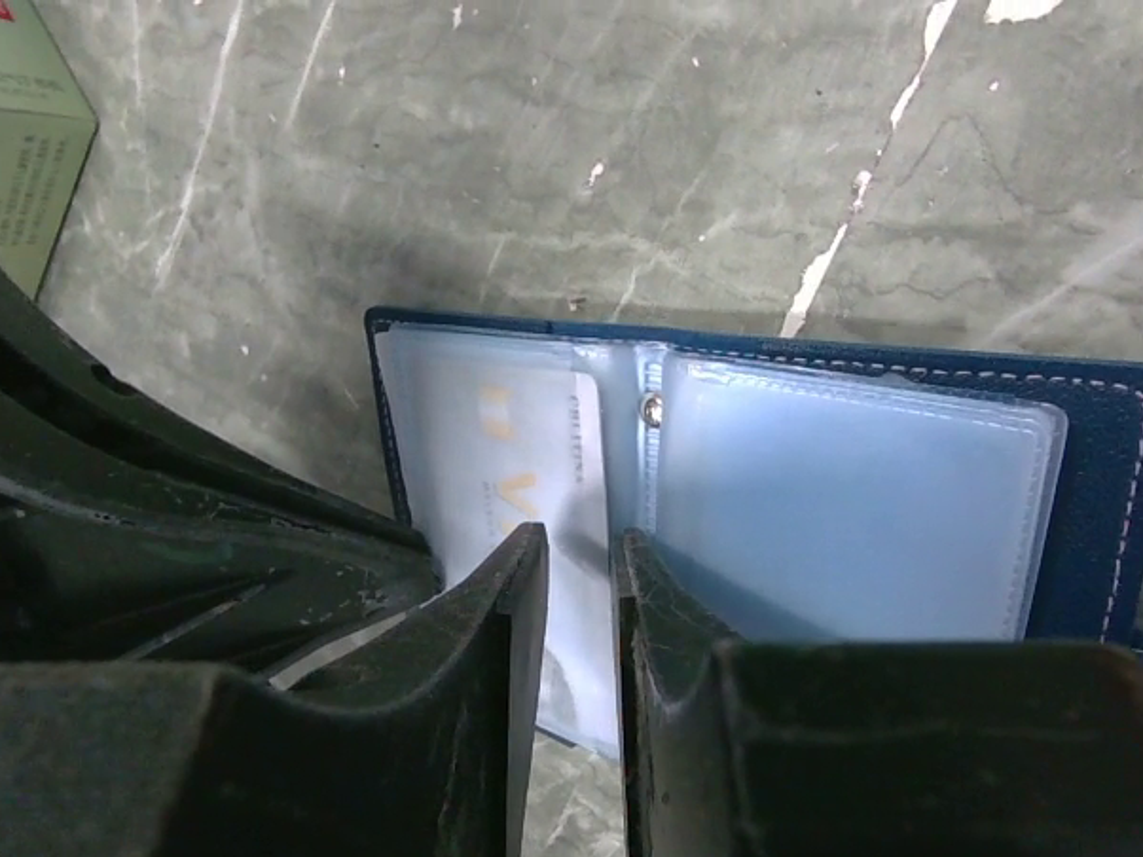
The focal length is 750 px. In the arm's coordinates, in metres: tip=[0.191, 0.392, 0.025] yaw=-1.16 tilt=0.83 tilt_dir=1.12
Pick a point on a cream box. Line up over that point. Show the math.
Cream box: at (23, 116)
Spot straight below the gripper: (605, 526)
Gap right in the picture ~ -0.200 m
Gap up in the picture ~ 0.092 m
Picture right, in the arm's axes = (cos(yaw), sin(yaw)) = (cos(-1.16), sin(-1.16)) = (0.399, -0.917)
Picture up, in the arm's axes = (-sin(yaw), cos(yaw)) = (0.917, 0.399)
Move = gap right * picture right + gap up * picture up = -0.200 * (0.399, -0.917) + 0.092 * (0.917, 0.399) = (0.005, 0.220) m
New position = tip + move = (0.191, 0.392) + (0.005, 0.220) = (0.196, 0.612) m
Length of the move = sqrt(0.005**2 + 0.220**2) = 0.220 m
Lined up before the move (within 0.02 m)? 0.220 >= 0.02, so no
